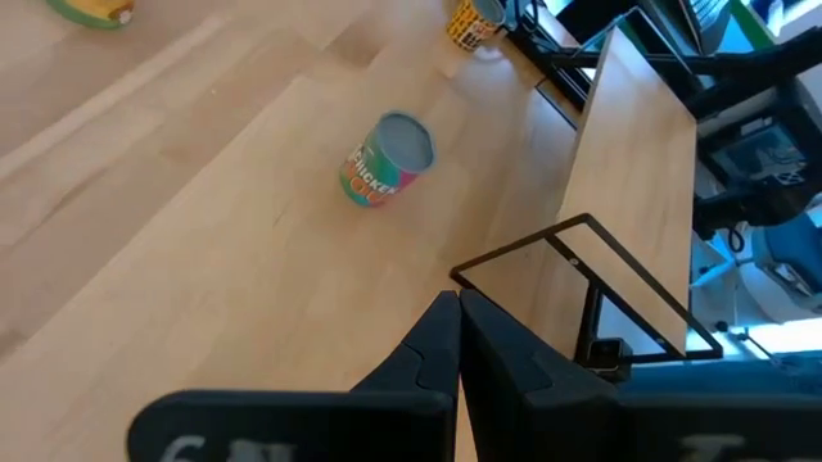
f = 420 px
Operator: Please work out how wide the can at [392, 158] is.
Robot: The real-world width of the can at [392, 158] is close to 5.6 cm.
Operator: Check the length of the can at [392, 158].
Robot: The true length of the can at [392, 158], not its pixel size, is 10.0 cm.
Operator: Please tell me the depth of the can at [392, 158] as seen from the camera.
Robot: From the look of it, the can at [392, 158] is 37.1 cm from the camera.
